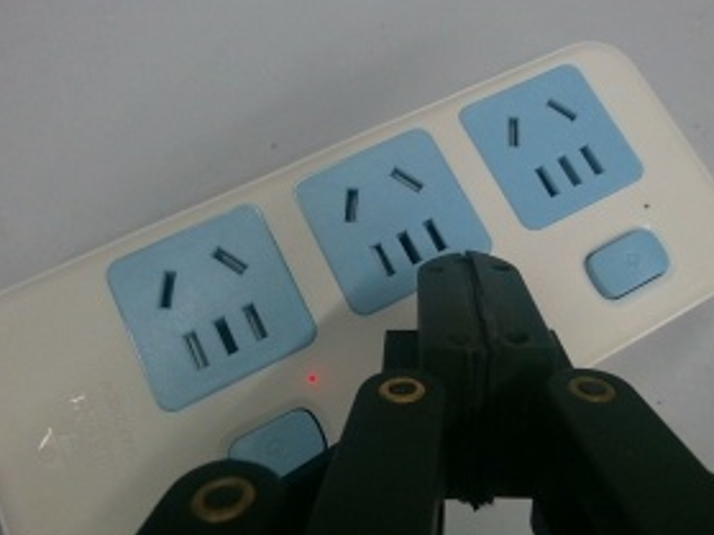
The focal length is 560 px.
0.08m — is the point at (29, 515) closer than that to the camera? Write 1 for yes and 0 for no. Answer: 0
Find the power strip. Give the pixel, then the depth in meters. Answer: (359, 264), 0.120m
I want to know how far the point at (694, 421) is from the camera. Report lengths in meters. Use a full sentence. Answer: As far as I can tell, the point at (694, 421) is 0.140m from the camera.
